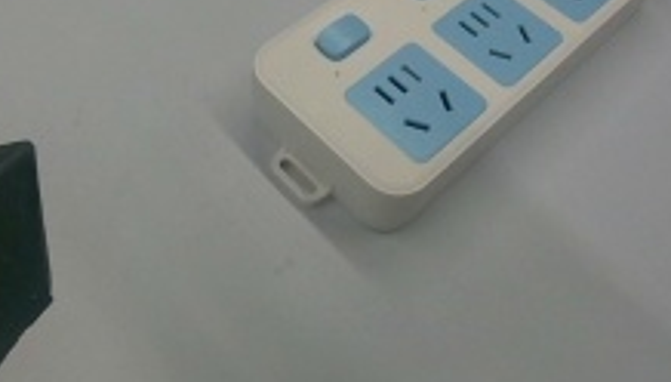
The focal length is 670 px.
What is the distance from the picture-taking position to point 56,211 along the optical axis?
211mm

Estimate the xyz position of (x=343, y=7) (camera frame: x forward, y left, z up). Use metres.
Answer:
(0.224, -0.003, 0.062)

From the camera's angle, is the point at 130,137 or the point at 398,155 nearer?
the point at 398,155

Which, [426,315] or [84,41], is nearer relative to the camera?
[426,315]

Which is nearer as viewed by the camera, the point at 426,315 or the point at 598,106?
the point at 426,315

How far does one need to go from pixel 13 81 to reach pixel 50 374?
0.105 meters

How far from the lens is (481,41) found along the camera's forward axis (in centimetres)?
22.2

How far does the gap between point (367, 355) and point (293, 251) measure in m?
0.039

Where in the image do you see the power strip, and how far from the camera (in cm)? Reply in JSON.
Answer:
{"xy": [466, 41], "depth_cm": 22.1}

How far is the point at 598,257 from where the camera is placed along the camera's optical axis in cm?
22.4

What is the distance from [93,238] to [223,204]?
0.136 ft

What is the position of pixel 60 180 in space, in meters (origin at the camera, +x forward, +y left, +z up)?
(0.216, 0.090, 0.004)

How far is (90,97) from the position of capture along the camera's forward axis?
231mm

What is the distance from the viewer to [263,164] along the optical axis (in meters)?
0.226

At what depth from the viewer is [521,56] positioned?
0.220 m

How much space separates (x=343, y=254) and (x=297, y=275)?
0.016 m

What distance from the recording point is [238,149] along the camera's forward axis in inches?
8.97

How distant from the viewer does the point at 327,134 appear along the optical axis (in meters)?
0.201
